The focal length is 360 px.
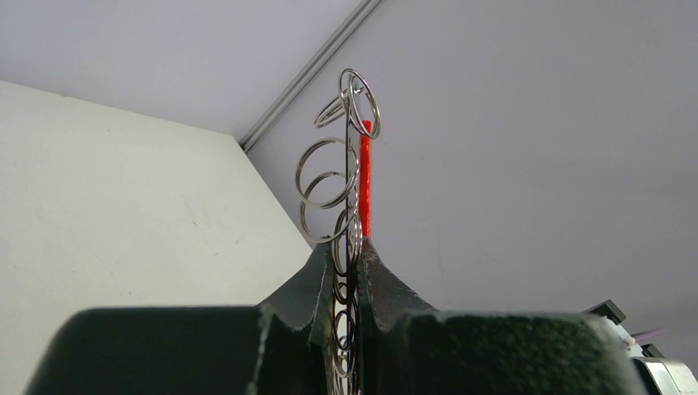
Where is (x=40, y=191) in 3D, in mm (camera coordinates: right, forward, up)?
(-402, 452, 12)

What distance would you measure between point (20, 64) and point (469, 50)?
2.564 feet

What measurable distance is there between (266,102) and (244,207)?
309 mm

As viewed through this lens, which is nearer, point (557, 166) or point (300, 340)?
point (300, 340)

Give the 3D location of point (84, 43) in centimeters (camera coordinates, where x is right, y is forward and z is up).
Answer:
(-42.6, 55.7, 24.9)

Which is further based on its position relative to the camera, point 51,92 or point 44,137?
point 51,92

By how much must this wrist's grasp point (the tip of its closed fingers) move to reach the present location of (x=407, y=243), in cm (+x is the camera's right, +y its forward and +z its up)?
(12.3, 66.8, -8.0)

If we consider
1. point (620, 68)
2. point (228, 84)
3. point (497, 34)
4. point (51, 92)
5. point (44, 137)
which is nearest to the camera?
point (44, 137)

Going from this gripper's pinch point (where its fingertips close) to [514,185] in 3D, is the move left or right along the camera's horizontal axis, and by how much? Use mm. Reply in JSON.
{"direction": "right", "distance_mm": 326}

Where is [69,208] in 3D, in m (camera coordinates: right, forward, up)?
(-0.374, 0.464, -0.010)

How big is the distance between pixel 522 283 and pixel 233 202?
61.4 cm

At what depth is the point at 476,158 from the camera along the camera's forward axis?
74.9cm

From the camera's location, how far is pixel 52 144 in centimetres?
51.7

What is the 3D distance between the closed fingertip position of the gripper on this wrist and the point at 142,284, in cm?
42.9

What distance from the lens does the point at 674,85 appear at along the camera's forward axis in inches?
23.63

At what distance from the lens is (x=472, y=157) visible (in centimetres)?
75.2

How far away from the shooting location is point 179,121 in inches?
31.36

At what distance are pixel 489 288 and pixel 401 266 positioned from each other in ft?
0.64

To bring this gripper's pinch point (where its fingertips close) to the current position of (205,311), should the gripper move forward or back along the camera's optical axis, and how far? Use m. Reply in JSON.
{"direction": "back", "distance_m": 0.116}

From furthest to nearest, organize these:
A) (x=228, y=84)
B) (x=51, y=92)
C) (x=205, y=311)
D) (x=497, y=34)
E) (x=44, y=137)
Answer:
(x=228, y=84)
(x=497, y=34)
(x=51, y=92)
(x=44, y=137)
(x=205, y=311)

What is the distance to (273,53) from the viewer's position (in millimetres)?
796

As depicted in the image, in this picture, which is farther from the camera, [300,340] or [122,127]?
[122,127]

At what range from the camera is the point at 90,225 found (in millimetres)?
470

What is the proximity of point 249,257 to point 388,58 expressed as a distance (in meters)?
0.54

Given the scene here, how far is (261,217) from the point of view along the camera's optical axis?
0.78 metres

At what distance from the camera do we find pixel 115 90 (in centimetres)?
64.9

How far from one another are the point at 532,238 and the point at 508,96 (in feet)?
0.94
